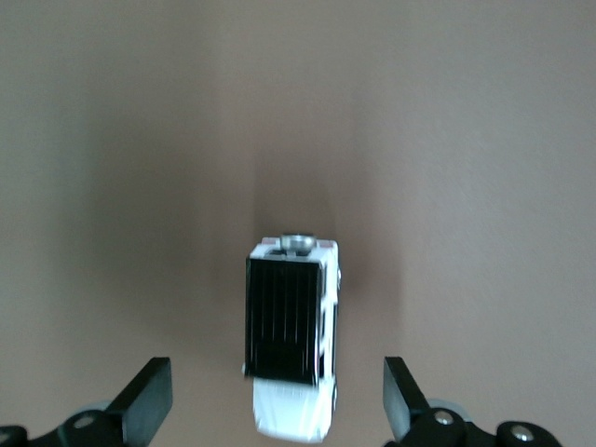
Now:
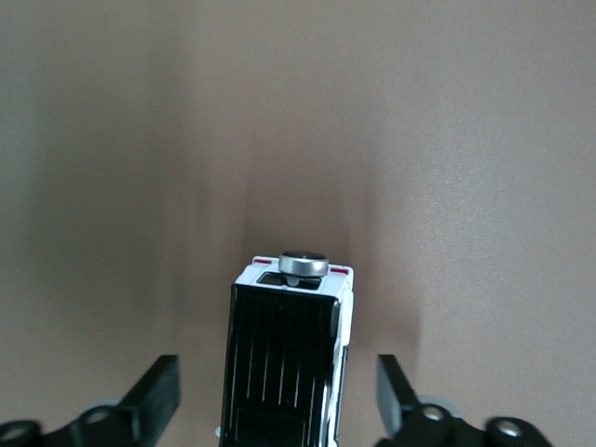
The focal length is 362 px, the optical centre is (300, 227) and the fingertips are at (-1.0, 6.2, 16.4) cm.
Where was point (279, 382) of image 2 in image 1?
[284, 326]
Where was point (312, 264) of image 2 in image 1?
[304, 240]
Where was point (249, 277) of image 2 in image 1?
[258, 252]
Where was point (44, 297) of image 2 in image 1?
[104, 282]
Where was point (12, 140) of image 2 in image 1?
[73, 163]
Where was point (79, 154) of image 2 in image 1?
[124, 170]
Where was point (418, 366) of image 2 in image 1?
[402, 312]
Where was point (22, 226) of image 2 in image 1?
[85, 227]
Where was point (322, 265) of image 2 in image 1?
[312, 241]
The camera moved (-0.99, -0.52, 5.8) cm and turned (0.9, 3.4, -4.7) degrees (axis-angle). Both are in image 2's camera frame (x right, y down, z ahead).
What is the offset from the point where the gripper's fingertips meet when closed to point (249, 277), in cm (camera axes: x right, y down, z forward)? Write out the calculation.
Same point in image 1: (258, 252)
Lens distortion: small
With the camera's turn undone = (258, 252) rotated by (-0.9, -3.4, 4.7) degrees = (234, 254)
Disparity in y = 254 - 277 = -23 px
Pixels from centre = 254 - 227 = 27 px
Depth = (focal length * move down - pixels from centre * move ahead) / disparity = (362 * (-0.52) - 27 * 5.8) / (-23) = (-188.24 - 156.6) / (-23) = -344.84 / (-23) = 15.0 cm
Right of the camera = (x - centre x) * depth / focal length = (249 - 300) * 15.0 / 362 = -2.1 cm
Down from the camera = (y - centre y) * depth / focal length = (277 - 227) * 15.0 / 362 = 2.1 cm
From the fingertips = (right, down, depth) - fingertips = (-2.1, 2.1, 15.0) - (-1.0, 6.2, 16.4) = (-1.1, -4.1, -1.4) cm
Would the fingertips close on that exact spot? no
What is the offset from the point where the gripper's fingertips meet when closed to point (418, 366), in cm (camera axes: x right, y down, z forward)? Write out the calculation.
Same point in image 1: (402, 312)
Lens distortion: small
With the camera's turn undone = (402, 312) rotated by (-0.9, -3.4, 4.7) degrees = (372, 324)
Disparity in x = 372 - 418 = -46 px
Pixels from centre = 372 - 300 = 72 px
Depth = (focal length * move right - pixels from centre * move ahead) / disparity = (362 * (-0.99) - 72 * 5.8) / (-46) = (-358.38 - 417.6) / (-46) = -775.98 / (-46) = 16.9 cm
Right of the camera = (x - centre x) * depth / focal length = (418 - 300) * 16.9 / 362 = 5.5 cm
Down from the camera = (y - centre y) * depth / focal length = (366 - 227) * 16.9 / 362 = 6.5 cm
From the fingertips = (right, down, depth) - fingertips = (5.5, 6.5, 16.9) - (-1.0, 6.2, 16.4) = (6.5, 0.3, 0.5) cm
Would the fingertips close on that exact spot? no
